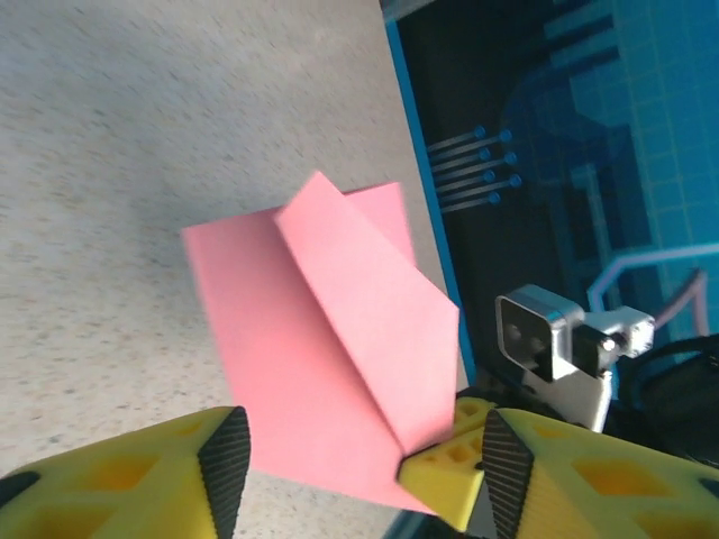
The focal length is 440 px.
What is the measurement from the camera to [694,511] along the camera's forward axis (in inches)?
2.19

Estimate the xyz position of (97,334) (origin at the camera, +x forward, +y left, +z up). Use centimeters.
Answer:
(27.0, 16.3, -4.1)

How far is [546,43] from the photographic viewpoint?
2.130 feet

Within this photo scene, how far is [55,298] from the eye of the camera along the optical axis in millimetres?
254

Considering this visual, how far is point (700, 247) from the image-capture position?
1.950 feet

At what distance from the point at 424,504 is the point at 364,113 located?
497 mm

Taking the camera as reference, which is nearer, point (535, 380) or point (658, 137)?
point (535, 380)

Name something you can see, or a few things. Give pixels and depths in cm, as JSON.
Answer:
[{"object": "paper", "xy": [326, 348], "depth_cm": 18.3}]

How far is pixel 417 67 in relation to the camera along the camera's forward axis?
0.76m

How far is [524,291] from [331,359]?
123 millimetres

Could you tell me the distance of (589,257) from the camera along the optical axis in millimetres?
672

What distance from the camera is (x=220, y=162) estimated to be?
0.37 metres

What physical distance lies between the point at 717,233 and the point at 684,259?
5.0 centimetres

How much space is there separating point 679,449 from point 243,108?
415 millimetres

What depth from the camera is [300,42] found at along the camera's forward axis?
49.9cm

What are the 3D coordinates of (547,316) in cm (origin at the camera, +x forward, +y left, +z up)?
(21.9, -9.5, -2.4)

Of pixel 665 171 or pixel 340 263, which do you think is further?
pixel 665 171

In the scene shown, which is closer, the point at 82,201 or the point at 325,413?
the point at 325,413
